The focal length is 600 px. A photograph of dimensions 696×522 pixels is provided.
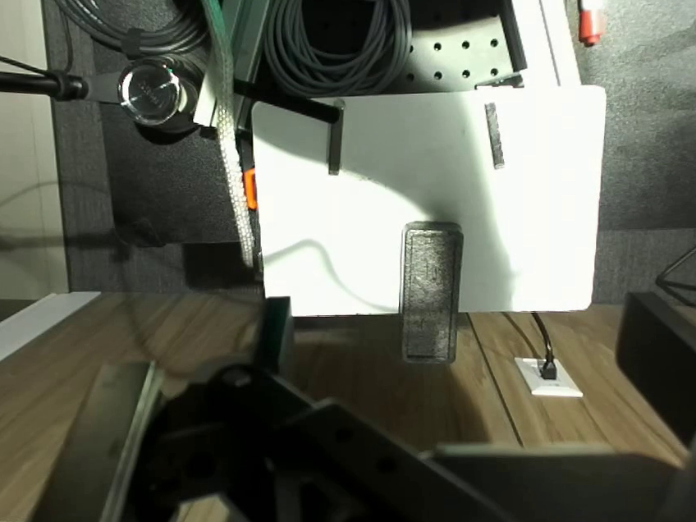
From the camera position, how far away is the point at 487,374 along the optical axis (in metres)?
1.128

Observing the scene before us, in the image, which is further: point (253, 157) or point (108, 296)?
point (108, 296)

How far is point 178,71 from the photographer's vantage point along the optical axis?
0.533 meters

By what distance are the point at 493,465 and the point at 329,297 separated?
47.7 cm

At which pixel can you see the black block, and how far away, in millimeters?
[432,291], 559 millimeters

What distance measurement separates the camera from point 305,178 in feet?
1.784

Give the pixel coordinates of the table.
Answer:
[319,212]

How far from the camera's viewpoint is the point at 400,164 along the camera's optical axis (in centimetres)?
53.5

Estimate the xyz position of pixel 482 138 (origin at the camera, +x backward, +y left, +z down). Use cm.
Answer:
(-52.7, -11.8, -10.8)

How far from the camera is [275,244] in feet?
1.839

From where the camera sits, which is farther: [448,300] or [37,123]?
[37,123]

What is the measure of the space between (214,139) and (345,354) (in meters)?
0.710

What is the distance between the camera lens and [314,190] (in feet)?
1.790

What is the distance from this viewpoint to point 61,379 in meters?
1.096

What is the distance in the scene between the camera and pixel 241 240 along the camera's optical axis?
0.585 metres

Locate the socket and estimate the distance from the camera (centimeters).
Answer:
(563, 386), 108.3 centimeters

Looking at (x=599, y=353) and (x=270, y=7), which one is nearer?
(x=270, y=7)

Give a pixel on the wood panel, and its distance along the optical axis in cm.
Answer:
(352, 360), 118.2 cm

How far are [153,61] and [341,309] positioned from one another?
0.276 meters

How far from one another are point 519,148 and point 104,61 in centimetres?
39.8

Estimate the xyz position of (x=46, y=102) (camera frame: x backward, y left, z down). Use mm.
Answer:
(-1469, 735, -388)
